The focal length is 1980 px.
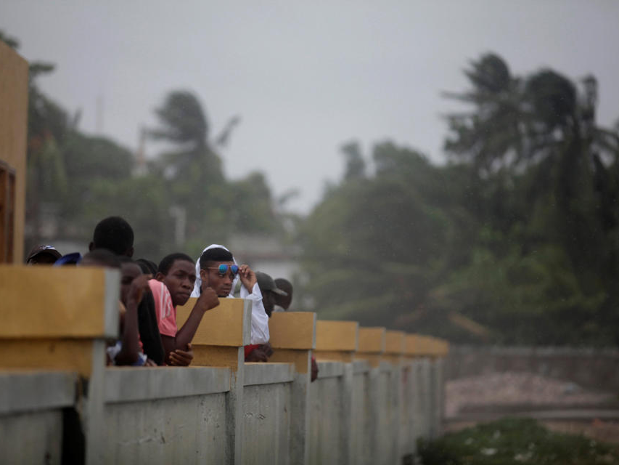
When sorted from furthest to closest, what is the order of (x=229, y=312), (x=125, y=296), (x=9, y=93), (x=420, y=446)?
(x=420, y=446)
(x=9, y=93)
(x=229, y=312)
(x=125, y=296)

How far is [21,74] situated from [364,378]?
5.70 m

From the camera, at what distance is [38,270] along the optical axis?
22.7ft

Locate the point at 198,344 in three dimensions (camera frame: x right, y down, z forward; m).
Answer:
(-0.63, 0.63, 11.19)

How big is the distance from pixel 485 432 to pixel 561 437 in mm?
4538

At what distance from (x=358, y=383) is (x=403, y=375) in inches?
369

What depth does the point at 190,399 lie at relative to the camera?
10091 mm

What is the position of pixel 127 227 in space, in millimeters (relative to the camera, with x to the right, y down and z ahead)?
(-953, -25, 10362)

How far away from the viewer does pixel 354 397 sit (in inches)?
781

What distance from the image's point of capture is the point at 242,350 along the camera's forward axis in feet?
37.0

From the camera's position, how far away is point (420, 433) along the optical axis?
1367 inches

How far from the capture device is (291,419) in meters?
14.5

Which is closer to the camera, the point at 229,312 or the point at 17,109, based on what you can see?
the point at 229,312

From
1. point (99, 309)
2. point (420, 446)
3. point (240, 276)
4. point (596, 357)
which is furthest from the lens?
point (596, 357)

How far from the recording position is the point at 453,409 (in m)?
63.5

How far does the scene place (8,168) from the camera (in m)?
17.1

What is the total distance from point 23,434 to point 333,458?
10.8 metres

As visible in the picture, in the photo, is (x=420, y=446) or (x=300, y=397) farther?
(x=420, y=446)

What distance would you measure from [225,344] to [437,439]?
91.8 ft

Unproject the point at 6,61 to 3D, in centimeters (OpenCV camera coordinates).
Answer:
(-257, -145, 1677)

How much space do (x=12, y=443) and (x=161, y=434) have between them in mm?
2539

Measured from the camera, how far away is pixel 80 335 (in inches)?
280

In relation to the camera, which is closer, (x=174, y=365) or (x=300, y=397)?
(x=174, y=365)
